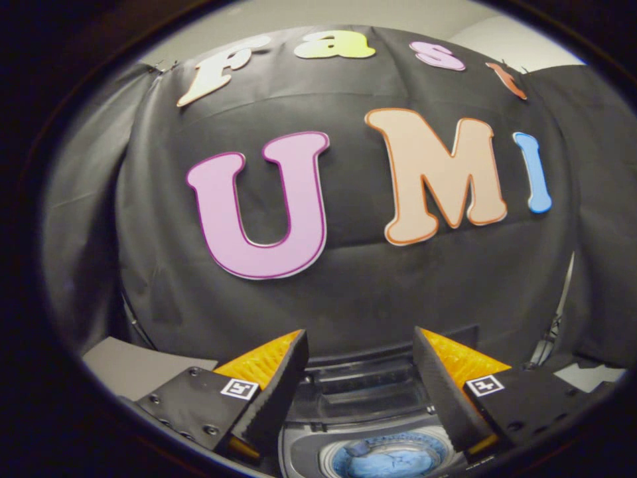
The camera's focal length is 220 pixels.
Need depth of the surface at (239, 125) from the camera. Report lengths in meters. In camera coordinates, the surface at (239, 125) has a depth of 0.384 m.
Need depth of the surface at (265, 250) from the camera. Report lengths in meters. In camera coordinates, the surface at (265, 250) has a depth of 0.403 m.
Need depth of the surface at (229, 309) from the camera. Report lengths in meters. In camera coordinates, the surface at (229, 309) has a depth of 0.426 m.
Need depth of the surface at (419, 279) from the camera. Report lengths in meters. In camera coordinates, the surface at (419, 279) has a depth of 0.389 m.
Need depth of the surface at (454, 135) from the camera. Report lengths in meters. In camera coordinates, the surface at (454, 135) has a depth of 0.352 m.
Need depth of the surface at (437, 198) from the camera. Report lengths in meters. In camera coordinates, the surface at (437, 198) has a depth of 0.362 m.
